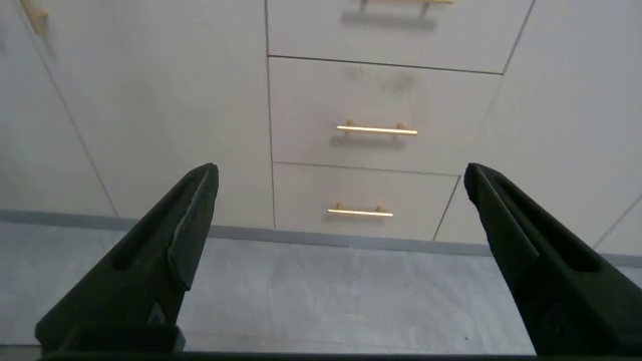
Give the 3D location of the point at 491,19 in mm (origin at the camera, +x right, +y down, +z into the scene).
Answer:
(271, -255, 519)

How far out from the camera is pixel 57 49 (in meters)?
0.57

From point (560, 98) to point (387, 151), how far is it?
32.9 centimetres

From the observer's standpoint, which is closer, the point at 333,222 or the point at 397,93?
the point at 397,93

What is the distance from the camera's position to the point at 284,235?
35.04 inches

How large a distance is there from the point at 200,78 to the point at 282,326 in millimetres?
537

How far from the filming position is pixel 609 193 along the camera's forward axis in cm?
75.6

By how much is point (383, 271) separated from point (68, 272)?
2.531ft

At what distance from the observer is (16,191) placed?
81.9cm

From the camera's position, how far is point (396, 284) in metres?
0.82

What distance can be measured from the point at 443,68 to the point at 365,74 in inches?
5.36

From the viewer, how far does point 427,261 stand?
2.860 feet

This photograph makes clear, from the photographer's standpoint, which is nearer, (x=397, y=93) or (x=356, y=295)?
(x=397, y=93)

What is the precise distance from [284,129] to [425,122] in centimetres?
28.1

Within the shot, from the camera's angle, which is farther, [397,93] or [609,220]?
[609,220]

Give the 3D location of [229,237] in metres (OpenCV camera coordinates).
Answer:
(-0.247, 0.155, 0.884)

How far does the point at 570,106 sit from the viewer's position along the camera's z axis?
61.6cm

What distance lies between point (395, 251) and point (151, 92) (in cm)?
68.9

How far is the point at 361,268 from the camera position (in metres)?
0.84

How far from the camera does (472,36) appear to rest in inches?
21.15

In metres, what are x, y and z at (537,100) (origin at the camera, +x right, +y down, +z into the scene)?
(0.405, -0.148, 0.611)
